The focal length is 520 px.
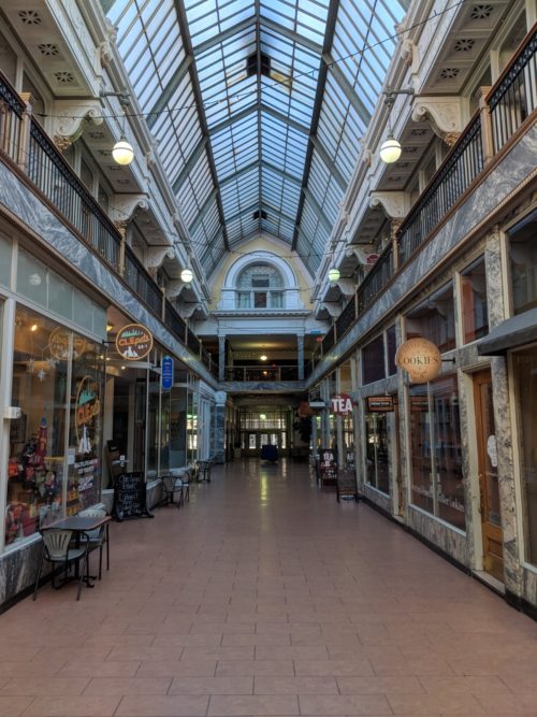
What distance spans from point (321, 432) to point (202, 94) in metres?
14.5

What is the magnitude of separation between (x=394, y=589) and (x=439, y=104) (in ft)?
24.7

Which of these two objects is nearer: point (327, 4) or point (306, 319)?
point (327, 4)

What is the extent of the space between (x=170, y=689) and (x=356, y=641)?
5.68 feet

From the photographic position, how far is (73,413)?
26.9ft

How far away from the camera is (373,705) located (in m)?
3.54

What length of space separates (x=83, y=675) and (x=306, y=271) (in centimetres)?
3144

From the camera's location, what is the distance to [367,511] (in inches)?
494

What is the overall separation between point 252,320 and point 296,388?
16.7ft

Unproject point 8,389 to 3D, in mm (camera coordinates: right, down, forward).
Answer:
(-2899, 347, 5824)

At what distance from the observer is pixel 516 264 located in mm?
5781

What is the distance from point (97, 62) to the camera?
28.9ft

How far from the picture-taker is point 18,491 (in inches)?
245

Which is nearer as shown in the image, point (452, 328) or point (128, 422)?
point (452, 328)

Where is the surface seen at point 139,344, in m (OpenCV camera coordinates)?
(-2.48, -0.27, 10.04)

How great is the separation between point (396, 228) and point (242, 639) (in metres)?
9.39

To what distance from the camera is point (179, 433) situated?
730 inches

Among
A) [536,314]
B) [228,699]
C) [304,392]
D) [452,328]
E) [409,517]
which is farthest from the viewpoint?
[304,392]

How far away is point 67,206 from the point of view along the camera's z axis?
26.6ft

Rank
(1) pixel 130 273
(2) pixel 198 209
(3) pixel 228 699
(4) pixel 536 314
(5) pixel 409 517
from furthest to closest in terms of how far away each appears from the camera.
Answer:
(2) pixel 198 209
(1) pixel 130 273
(5) pixel 409 517
(4) pixel 536 314
(3) pixel 228 699

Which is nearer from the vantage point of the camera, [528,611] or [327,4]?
[528,611]

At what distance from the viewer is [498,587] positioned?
19.6ft

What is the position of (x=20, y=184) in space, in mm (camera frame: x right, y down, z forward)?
(-2782, -1955, 5879)
